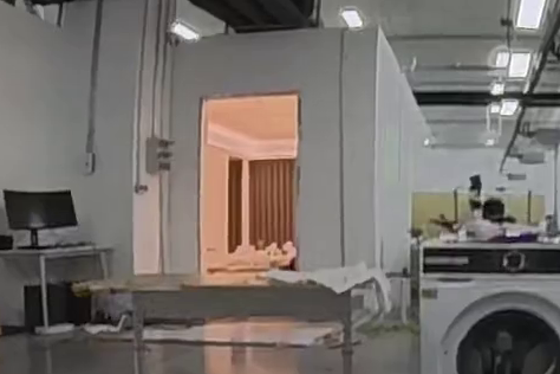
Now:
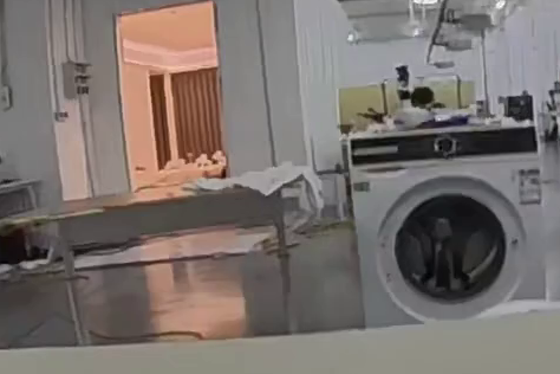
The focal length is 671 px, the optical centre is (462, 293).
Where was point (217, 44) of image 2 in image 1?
[298, 136]
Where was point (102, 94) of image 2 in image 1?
[182, 172]
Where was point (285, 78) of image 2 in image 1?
[361, 177]
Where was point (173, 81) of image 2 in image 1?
[251, 167]
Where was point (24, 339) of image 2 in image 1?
out of view
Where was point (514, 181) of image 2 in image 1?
out of view
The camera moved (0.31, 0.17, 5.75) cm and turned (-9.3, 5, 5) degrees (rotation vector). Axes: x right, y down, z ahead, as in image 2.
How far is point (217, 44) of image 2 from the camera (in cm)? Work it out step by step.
Match in image 1: (298, 136)
Lens distortion: too large to triangulate
Estimated depth ≈ 639.7 cm
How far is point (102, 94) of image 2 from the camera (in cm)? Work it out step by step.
Match in image 1: (182, 172)
Lens distortion: too large to triangulate
Estimated depth ≈ 629.8 cm
